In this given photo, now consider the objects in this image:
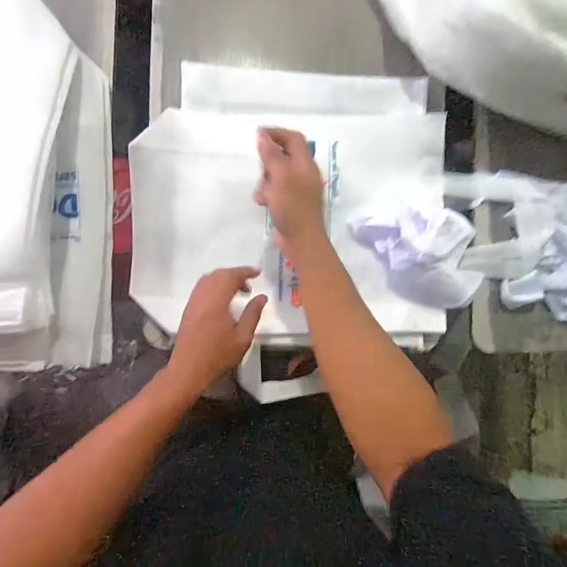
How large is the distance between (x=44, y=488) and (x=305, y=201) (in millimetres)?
323

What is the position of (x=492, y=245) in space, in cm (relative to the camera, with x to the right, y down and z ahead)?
(29.6, -5.4, 48.9)

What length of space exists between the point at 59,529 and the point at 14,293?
0.242 m

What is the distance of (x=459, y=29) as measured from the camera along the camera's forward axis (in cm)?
41.1

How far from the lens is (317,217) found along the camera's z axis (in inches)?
12.59

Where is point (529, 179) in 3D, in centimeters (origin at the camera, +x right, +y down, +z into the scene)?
(34.7, -14.7, 48.6)

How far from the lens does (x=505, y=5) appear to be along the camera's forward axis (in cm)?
37.3

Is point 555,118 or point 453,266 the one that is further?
point 555,118

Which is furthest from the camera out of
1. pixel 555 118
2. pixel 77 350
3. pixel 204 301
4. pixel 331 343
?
pixel 555 118

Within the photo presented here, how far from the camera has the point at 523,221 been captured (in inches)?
18.55

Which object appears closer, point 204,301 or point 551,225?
point 204,301

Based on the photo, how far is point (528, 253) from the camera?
47.5cm

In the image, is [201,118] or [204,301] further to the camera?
[201,118]

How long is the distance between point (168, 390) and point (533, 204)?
50.9cm

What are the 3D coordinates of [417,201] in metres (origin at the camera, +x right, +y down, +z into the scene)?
(0.172, -0.105, 0.444)

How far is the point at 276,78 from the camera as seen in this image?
1.556 ft

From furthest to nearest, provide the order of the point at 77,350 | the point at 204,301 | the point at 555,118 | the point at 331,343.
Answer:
the point at 555,118, the point at 77,350, the point at 204,301, the point at 331,343

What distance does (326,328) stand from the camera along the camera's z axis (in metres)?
0.324

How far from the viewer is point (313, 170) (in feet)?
1.068

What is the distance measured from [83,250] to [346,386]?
37.1cm

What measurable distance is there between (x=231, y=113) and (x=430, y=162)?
0.915 feet

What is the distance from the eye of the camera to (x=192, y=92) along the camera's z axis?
1.503 feet

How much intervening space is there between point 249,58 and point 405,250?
0.362 metres
